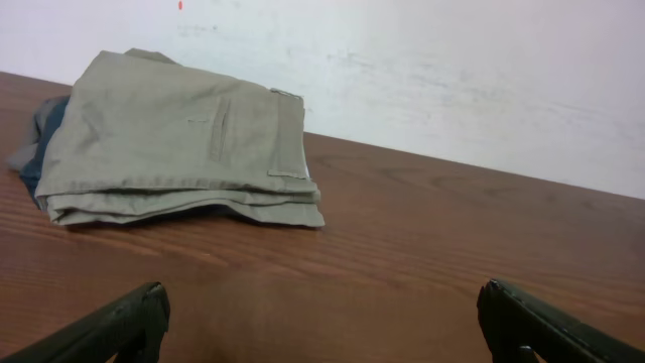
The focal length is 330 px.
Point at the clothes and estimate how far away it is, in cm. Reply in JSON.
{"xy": [172, 136], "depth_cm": 34.1}
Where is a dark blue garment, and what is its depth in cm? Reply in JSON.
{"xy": [43, 132], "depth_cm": 33.5}
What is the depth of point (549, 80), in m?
0.571
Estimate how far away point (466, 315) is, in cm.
32.4
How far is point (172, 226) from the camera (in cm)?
33.4
